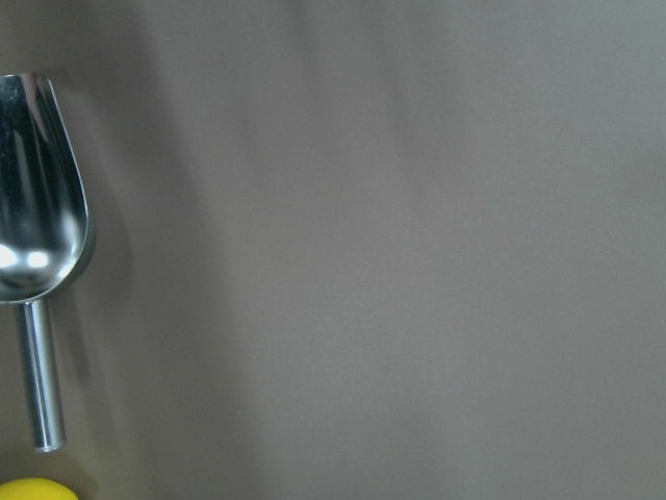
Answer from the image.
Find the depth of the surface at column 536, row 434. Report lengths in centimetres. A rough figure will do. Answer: 36
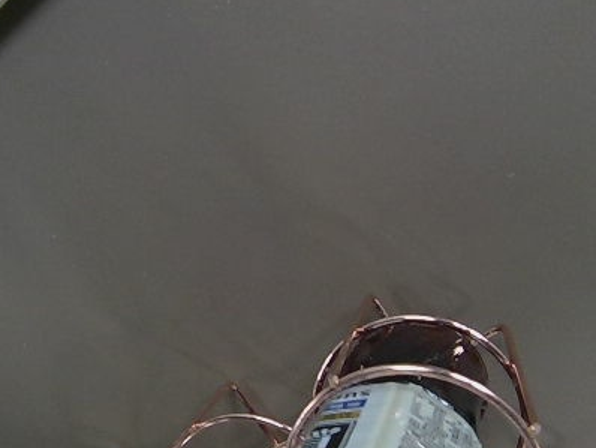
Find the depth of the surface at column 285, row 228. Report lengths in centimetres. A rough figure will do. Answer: 34
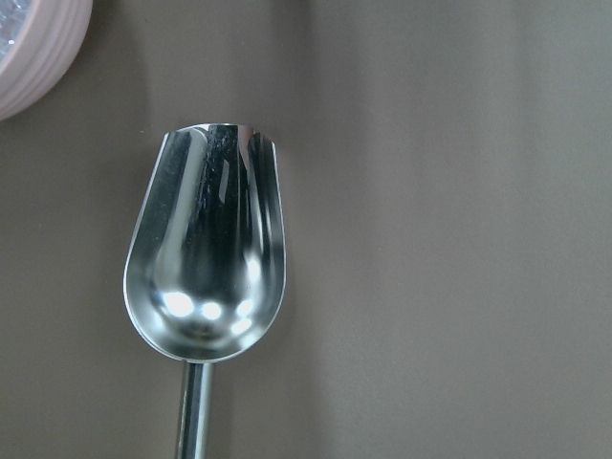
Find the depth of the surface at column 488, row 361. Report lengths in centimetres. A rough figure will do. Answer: 29
